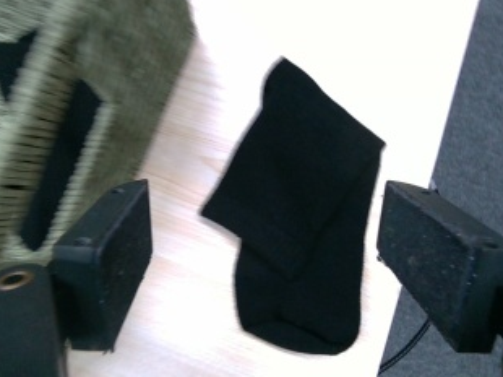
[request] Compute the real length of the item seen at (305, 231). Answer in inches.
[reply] 6.8
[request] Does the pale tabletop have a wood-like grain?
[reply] Yes, it does
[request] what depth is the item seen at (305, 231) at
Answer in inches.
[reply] 8.7
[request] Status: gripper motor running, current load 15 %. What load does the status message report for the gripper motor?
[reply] The status message reports a load of 15 %.
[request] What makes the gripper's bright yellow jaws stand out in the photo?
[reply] The jaws are black, not yellow
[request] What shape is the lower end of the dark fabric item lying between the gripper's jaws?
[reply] Rounded
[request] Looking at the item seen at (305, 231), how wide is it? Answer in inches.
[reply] 3.9
